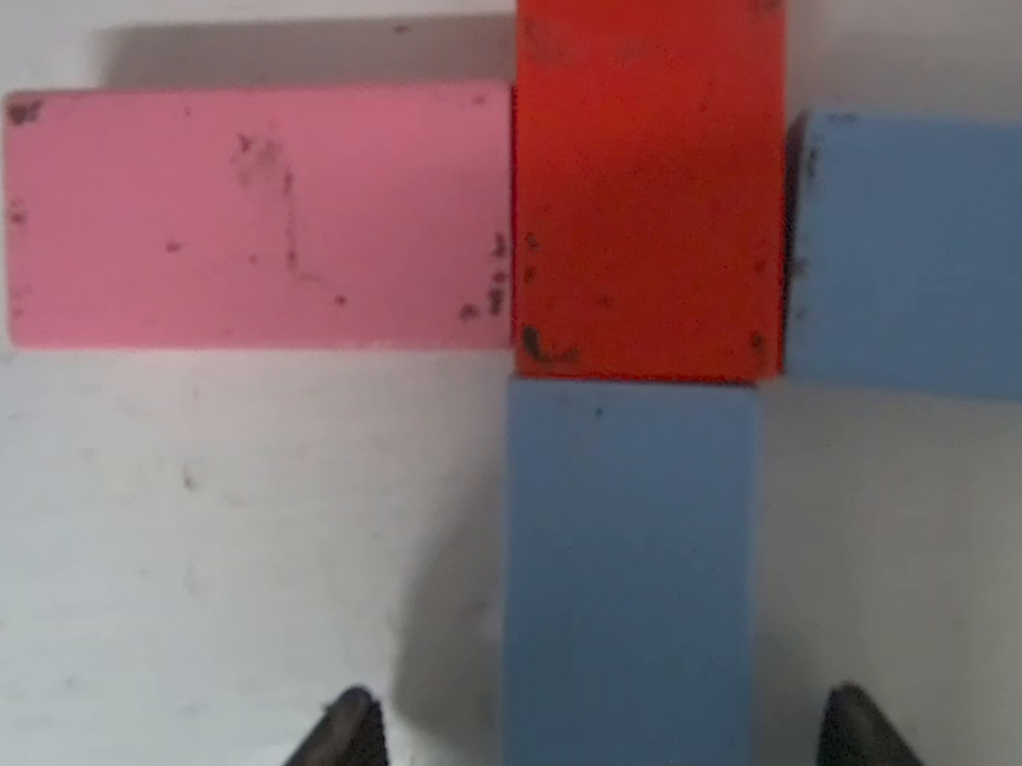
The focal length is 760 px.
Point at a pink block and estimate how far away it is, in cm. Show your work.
Position in the image: (213, 220)
Edge pixels: (7, 214), (509, 214)
Size in the image = 509 - 7 = 502 px
Actual size: about 5.8 cm
Distance = focal length * actual size / size in the image = 760 * 5.8 / 502 = 8.8 cm
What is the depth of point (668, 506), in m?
0.085
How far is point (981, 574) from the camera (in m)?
0.097
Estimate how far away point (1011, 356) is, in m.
0.082
